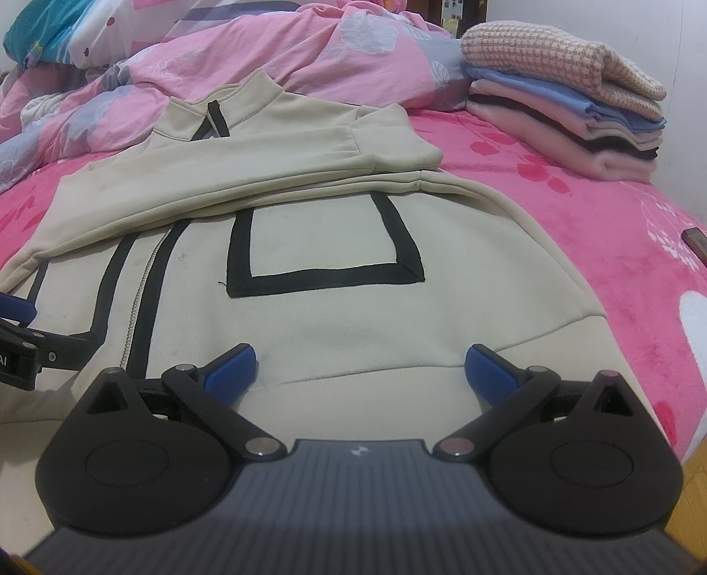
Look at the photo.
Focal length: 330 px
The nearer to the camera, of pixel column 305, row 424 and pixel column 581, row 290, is pixel column 305, row 424.
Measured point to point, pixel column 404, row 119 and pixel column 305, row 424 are 38.1 cm apart.
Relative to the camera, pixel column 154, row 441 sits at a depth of 5.1 cm.
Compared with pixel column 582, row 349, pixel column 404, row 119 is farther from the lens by 24.8 cm.
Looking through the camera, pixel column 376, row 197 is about 26.7 cm away.
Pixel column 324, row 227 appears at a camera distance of 23.0 cm.
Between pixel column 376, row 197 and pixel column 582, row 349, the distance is 19.2 cm.
